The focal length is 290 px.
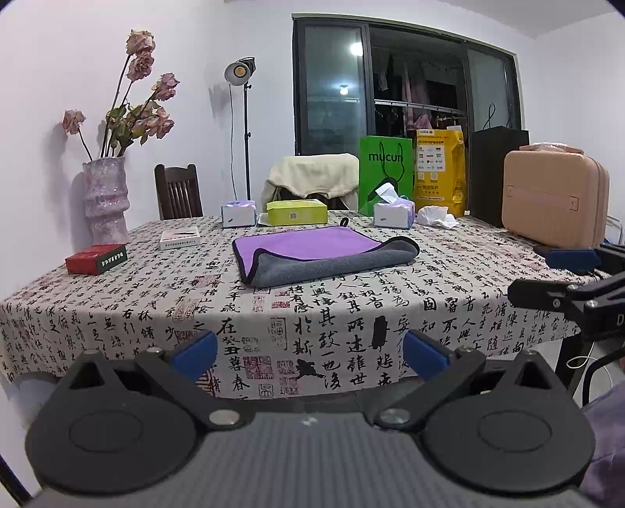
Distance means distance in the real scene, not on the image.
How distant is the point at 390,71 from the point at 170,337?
3.910m

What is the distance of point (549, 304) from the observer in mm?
135

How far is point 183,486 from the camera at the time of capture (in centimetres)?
3.6

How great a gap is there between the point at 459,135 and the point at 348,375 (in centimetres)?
92.0

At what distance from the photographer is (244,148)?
6.672ft

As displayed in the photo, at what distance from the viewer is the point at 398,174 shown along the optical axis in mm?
931

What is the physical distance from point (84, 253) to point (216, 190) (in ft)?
5.042

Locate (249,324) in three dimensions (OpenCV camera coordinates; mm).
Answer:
(-72, 75, 331)

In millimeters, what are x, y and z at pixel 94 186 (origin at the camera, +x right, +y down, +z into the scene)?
(-555, -190, 578)

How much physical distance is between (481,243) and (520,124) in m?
2.857

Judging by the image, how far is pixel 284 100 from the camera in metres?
2.124

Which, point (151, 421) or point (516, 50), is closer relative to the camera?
point (151, 421)

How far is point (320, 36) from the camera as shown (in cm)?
205.4

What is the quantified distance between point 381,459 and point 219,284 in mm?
399

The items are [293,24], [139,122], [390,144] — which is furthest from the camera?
[293,24]

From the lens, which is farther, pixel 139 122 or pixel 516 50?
pixel 516 50

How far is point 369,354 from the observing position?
0.348 metres

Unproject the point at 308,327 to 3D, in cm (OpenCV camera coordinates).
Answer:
(-0.3, 7.9, 33.6)

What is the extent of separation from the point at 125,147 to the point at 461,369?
844mm

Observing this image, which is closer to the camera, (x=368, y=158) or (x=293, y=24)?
(x=368, y=158)

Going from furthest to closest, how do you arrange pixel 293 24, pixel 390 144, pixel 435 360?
pixel 293 24 → pixel 390 144 → pixel 435 360

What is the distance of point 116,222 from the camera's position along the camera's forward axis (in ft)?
2.138

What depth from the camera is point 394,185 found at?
37.31 inches
